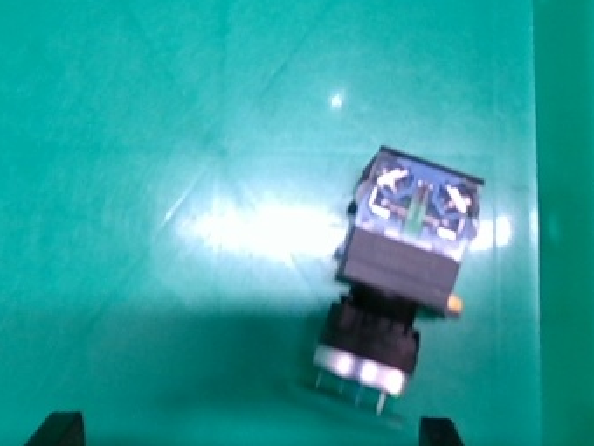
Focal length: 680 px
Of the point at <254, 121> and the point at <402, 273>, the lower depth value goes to the point at <402, 273>.
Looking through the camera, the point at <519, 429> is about 8.5 inches away.
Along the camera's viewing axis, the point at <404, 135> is 8.8 inches out.
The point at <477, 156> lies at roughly 8.8 inches from the camera.
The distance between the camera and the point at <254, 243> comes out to 8.8 inches.
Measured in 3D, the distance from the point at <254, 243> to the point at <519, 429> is 4.1 inches.
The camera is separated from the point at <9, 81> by 9.0 inches.
